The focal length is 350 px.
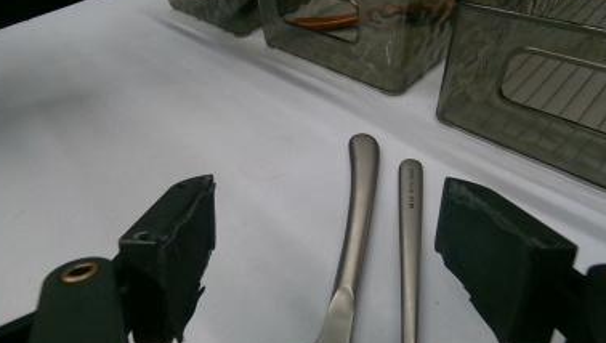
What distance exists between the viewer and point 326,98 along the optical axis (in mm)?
261

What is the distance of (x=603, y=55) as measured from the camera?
14.8 centimetres

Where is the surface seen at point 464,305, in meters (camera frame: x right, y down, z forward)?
(0.068, 0.057, 0.149)

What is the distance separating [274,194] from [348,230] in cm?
4.9

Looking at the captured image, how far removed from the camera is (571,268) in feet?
0.218

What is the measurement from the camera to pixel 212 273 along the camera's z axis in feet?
0.565

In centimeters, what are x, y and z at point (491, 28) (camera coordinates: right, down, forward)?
(9.2, -7.1, 17.3)

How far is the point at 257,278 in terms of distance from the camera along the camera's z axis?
6.60 inches

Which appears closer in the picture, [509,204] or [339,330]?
[509,204]

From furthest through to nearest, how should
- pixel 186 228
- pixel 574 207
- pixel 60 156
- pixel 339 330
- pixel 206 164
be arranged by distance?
1. pixel 60 156
2. pixel 206 164
3. pixel 574 207
4. pixel 339 330
5. pixel 186 228

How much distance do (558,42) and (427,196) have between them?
0.091 m

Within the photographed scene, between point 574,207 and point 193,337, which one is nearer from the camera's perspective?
point 193,337

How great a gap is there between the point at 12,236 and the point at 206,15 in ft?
0.917

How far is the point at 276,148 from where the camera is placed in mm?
230

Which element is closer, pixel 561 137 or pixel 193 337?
pixel 193 337

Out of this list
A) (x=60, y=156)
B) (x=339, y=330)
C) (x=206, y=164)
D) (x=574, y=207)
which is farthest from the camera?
(x=60, y=156)

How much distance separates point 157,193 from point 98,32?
30.3 centimetres

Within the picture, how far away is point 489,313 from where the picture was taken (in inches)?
3.11

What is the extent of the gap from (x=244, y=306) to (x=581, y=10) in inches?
14.41

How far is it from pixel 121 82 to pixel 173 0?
151 mm

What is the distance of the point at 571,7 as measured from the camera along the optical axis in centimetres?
31.4

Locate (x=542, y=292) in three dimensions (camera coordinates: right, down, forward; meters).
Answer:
(0.046, 0.023, 0.068)

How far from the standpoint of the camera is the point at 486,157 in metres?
0.204
